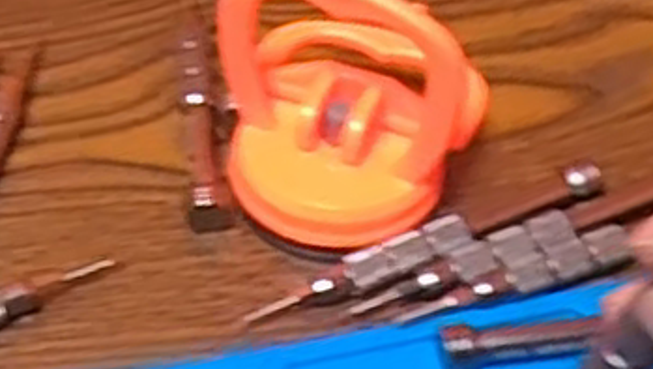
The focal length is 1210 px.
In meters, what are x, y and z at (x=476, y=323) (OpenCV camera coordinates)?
(0.035, 0.033, 0.289)

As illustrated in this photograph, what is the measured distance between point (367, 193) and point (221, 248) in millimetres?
40

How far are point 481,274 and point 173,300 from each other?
76mm

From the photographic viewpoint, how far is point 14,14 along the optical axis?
14.62 inches

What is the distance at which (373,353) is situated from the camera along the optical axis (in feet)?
0.936

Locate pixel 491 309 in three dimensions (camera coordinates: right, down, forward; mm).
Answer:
(39, 30, 291)

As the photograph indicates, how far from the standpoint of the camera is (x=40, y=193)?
32.3 centimetres

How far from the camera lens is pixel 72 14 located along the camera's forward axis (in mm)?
373

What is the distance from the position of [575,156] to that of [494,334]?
68 mm

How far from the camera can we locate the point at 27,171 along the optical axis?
1.071ft

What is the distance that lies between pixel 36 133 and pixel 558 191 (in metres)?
0.143

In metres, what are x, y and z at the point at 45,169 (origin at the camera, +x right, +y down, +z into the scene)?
(-0.077, -0.004, 0.328)

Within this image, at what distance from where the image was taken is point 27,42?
1.187ft

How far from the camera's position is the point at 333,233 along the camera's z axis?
0.305 meters

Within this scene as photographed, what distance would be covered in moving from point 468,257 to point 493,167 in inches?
1.67

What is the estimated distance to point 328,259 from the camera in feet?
1.014

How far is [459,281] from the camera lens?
29.8cm
